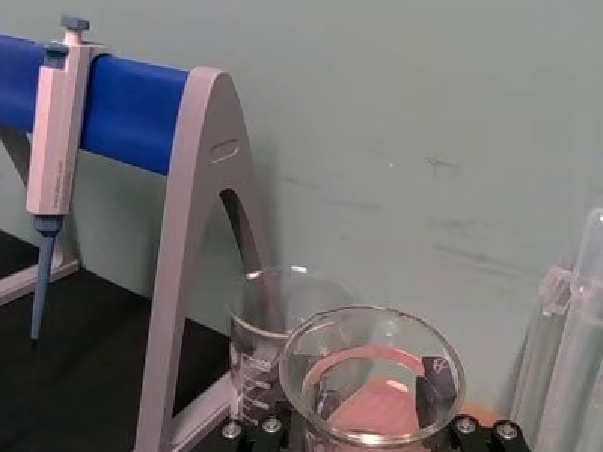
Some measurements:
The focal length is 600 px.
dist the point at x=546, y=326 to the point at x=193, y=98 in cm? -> 27.3 centimeters.
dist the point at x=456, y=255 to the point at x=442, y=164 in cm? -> 6.6 centimeters.
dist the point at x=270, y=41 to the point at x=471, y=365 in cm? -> 28.3 centimeters.
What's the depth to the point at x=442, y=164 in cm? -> 39.5 centimeters.
